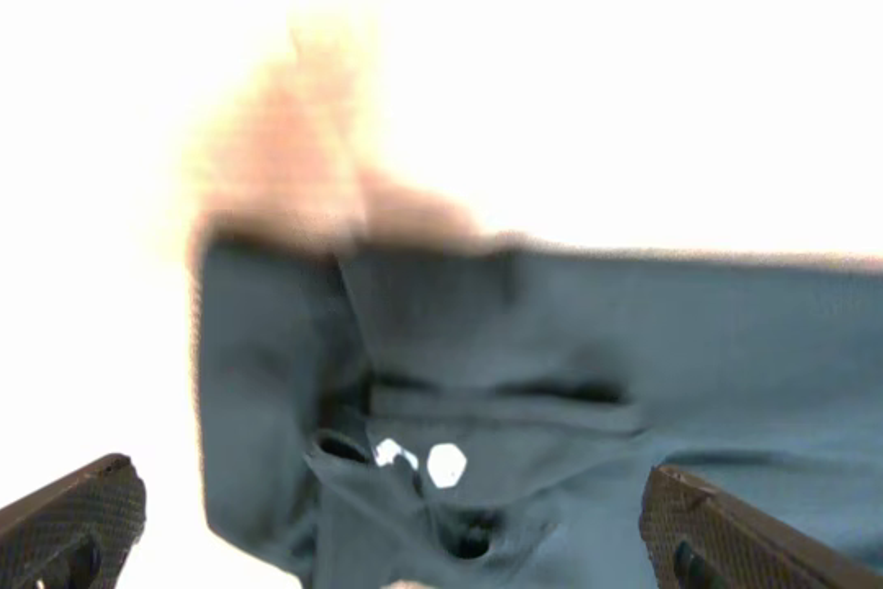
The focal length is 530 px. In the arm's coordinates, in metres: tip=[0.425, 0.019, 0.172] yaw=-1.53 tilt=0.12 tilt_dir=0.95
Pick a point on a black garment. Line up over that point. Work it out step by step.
Black garment: at (592, 368)
Spot straight below the gripper: (426, 226)
Offset right in the image ≈ 0.087 m
Offset up in the image ≈ -0.067 m
Image right, in the arm's axes = (cos(yaw), sin(yaw)) = (cos(-1.53), sin(-1.53)) = (0.041, -0.999)
Image up, in the arm's axes = (-sin(yaw), cos(yaw)) = (0.999, 0.041)
Move = offset right × image right + offset up × image up = 0.087 × (0.041, -0.999) + (-0.067) × (0.999, 0.041) = (-0.063, -0.090) m
New position = tip + move = (0.425, 0.019) + (-0.063, -0.090) = (0.362, -0.071) m
Distance to move = √((-0.063)² + (-0.090)²) = 0.110 m
Lined up before moving (within 0.02 m)? 0.110 ≥ 0.02, so no
